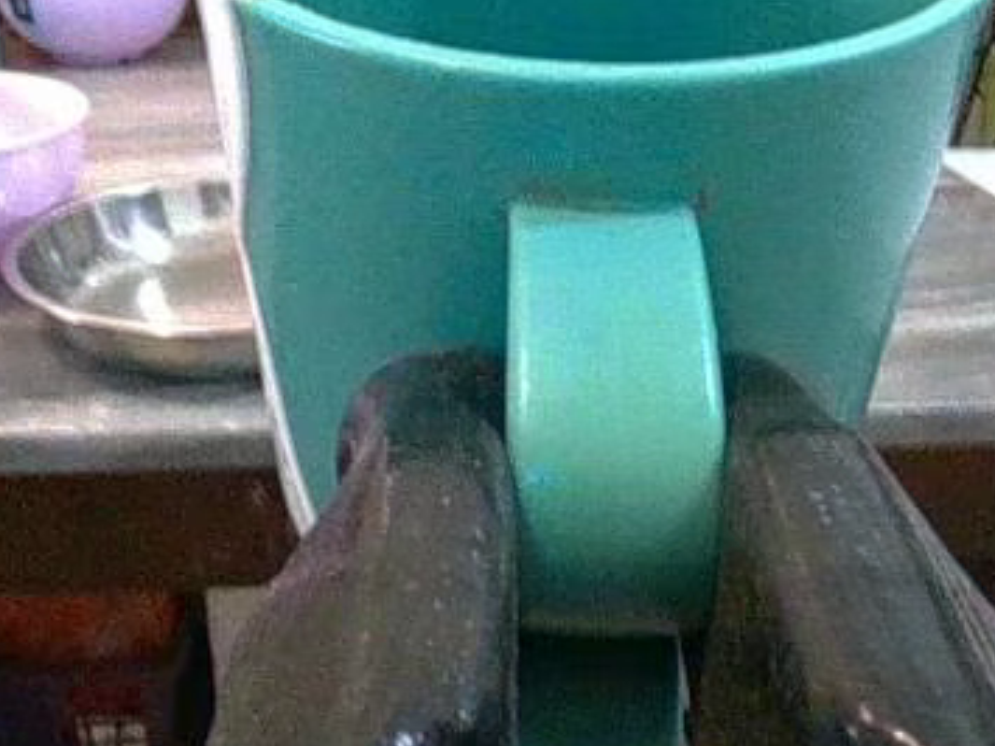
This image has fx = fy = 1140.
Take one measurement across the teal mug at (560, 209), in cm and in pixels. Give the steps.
Real size ≈ 6.6 cm
Opposite edges: (229, 121), (895, 299)
Size in pixels = sqrt((895 - 229)^2 + (299 - 121)^2) = 689 px
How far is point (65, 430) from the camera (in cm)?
36.2
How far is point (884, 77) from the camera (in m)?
0.087
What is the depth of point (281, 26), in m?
0.089
